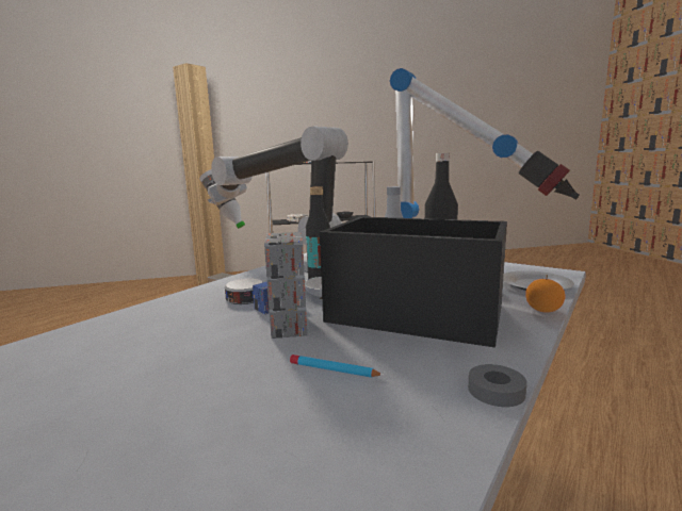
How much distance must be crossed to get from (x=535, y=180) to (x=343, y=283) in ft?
2.073

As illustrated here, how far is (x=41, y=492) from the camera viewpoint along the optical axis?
37.3cm

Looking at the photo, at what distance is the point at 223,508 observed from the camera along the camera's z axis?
13.81 inches

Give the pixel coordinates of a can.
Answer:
(241, 291)

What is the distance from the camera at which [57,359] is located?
0.633m

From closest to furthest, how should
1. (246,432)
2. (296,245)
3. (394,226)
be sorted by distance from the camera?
(246,432), (296,245), (394,226)

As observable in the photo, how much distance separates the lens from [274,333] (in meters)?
0.683

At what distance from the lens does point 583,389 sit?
5.347 feet

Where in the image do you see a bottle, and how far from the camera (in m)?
[313,230], 0.955 m

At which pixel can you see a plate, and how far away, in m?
(529, 277), 0.966 m

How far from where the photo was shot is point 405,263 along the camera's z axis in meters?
0.658

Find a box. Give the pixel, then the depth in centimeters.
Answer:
(286,284), 66.7 centimeters

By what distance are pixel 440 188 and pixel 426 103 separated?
1.123ft

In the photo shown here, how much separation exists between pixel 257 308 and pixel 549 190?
76.8 cm

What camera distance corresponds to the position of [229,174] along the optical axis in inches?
44.75

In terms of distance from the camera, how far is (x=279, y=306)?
2.209 feet

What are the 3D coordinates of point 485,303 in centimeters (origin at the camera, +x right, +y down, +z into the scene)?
(22.2, 7.5, 62.1)

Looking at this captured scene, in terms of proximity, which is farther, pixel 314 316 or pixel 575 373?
pixel 575 373

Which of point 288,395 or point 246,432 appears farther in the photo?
point 288,395

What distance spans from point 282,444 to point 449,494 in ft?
0.567

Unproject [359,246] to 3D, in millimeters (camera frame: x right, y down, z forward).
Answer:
(32, -15, 685)
